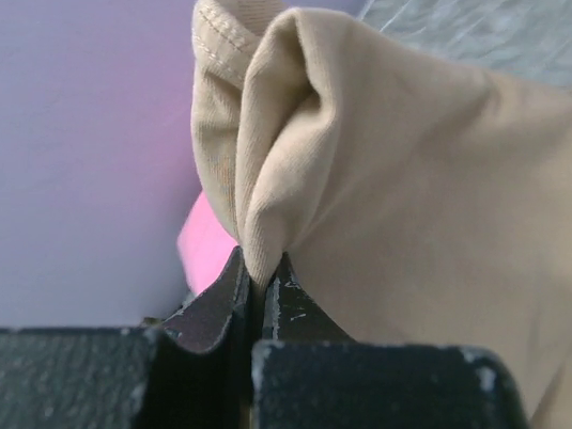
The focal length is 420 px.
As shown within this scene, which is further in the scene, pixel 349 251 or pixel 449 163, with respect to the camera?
pixel 449 163

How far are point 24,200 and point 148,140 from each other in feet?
0.410

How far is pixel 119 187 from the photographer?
0.417 metres

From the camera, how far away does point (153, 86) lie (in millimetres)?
384

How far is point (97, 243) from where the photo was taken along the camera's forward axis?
1.437 feet

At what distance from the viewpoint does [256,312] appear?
0.312ft

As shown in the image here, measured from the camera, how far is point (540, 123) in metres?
0.187

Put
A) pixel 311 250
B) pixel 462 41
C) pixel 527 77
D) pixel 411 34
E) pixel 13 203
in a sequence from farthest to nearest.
pixel 13 203, pixel 411 34, pixel 462 41, pixel 527 77, pixel 311 250

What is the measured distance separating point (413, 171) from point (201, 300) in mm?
105

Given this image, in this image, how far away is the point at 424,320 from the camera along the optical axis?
0.540ft

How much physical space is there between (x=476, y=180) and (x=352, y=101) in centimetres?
7.9

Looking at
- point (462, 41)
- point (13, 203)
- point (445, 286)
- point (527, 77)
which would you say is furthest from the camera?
point (13, 203)

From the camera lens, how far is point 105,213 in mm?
425

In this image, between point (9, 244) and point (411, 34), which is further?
point (9, 244)

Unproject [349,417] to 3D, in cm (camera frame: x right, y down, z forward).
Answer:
(0.5, 1.5, 3.0)

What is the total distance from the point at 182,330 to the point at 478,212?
0.145 m

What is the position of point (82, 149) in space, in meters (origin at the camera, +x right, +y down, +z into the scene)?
(-0.188, -0.060, 0.382)

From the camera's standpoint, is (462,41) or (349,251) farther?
(462,41)

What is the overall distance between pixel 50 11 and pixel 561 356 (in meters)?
0.396

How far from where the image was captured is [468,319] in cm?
16.9

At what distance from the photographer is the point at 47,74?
1.112ft

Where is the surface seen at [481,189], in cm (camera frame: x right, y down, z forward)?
(8.5, -1.1, 18.1)

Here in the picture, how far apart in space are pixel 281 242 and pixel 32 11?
1.041 ft
